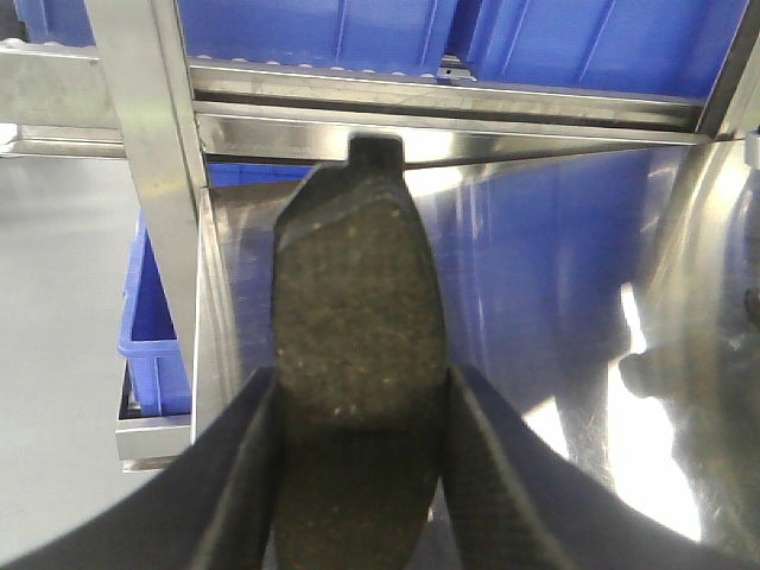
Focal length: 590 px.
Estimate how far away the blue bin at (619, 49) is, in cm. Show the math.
Real size ≈ 30.1 cm
Edges: (451, 49), (728, 49)
Size in pixels = 728 - 451 = 277 px
Depth = focal length × real size / size in pixels = 590 × 30.1 / 277 = 64.1 cm
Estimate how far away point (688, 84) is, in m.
0.716
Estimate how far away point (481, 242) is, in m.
0.508
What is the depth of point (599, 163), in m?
0.624
